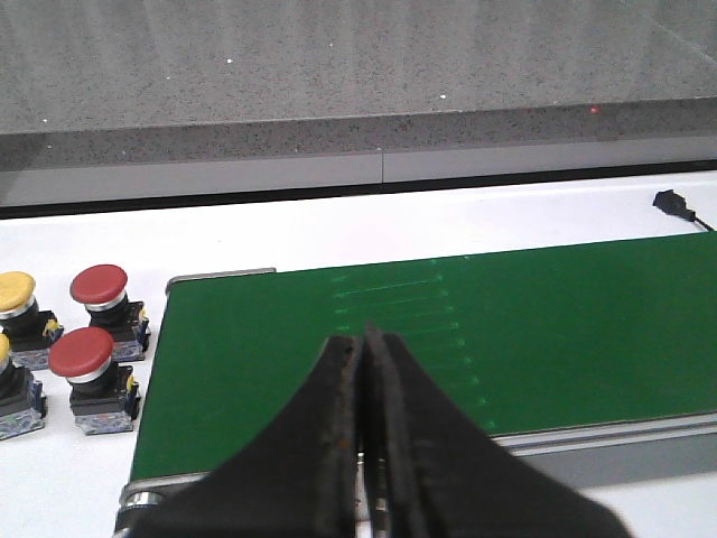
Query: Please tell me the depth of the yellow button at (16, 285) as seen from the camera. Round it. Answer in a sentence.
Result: The z-distance from the camera to the yellow button at (16, 285) is 15 in.
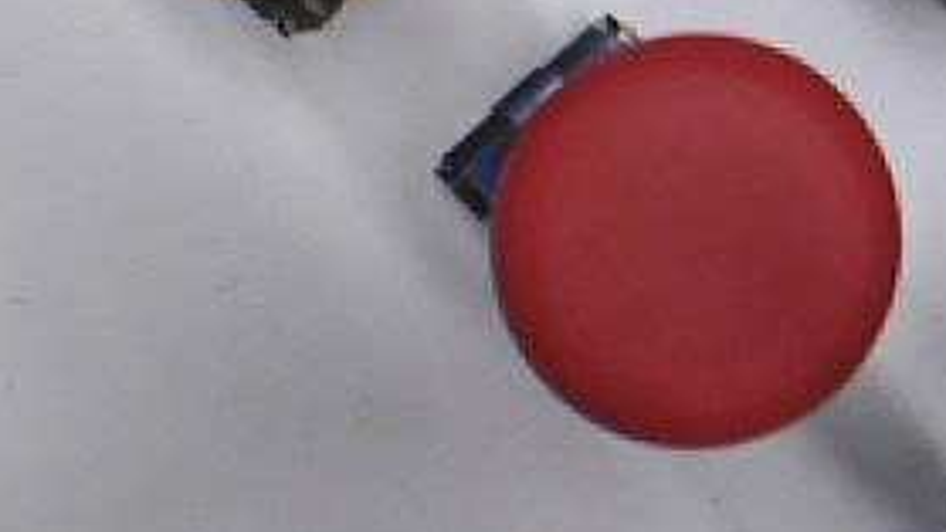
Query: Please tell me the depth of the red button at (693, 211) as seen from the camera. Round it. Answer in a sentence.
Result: The z-distance from the camera to the red button at (693, 211) is 6 in.
